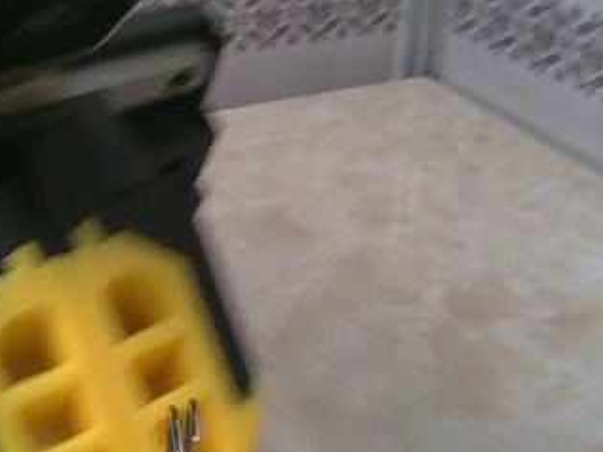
- Which has the larger distance to the camera, the spot at (478,188) or the spot at (267,327)? Reply in plain English.
- The more distant is the spot at (478,188).
- Determine whether the spot at (105,171) is positioned at a distance of less than 3 inches from the camera. Yes or no?
- no
- Tell me if the spot at (436,57) is beyond 80 inches from the camera. Yes or no?
- no
